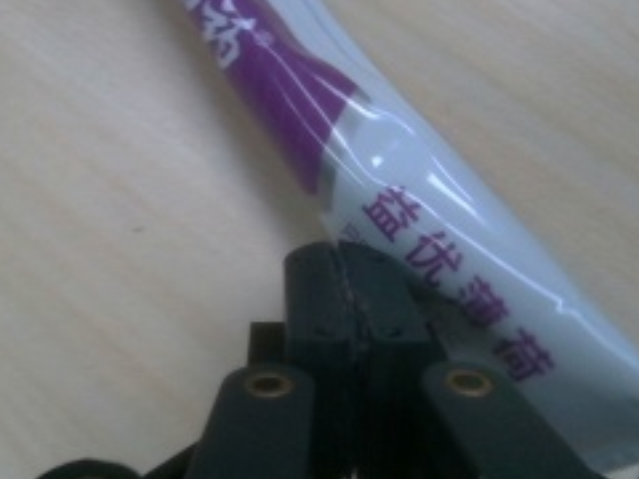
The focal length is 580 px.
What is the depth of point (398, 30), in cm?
14.4
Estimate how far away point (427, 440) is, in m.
0.067
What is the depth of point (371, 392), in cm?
7.3
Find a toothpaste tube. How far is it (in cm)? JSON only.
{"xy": [406, 200], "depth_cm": 8.7}
